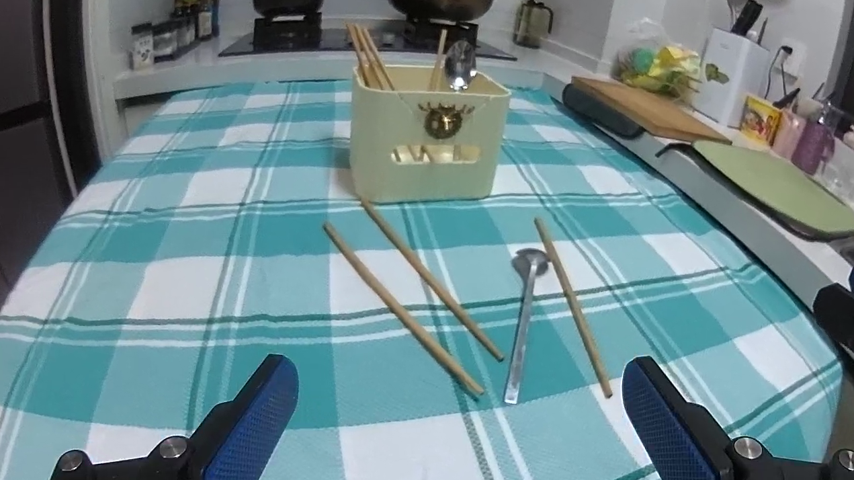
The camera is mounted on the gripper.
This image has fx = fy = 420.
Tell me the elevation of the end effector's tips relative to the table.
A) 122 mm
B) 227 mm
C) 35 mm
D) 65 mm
A
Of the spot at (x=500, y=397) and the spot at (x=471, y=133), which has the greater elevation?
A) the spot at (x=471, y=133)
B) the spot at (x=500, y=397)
A
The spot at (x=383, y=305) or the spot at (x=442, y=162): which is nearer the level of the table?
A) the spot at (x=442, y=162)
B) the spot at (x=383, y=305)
B
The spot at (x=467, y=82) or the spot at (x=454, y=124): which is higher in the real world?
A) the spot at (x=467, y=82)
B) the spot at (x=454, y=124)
A
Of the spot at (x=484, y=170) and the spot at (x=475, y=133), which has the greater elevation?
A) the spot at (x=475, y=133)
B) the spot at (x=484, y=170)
A
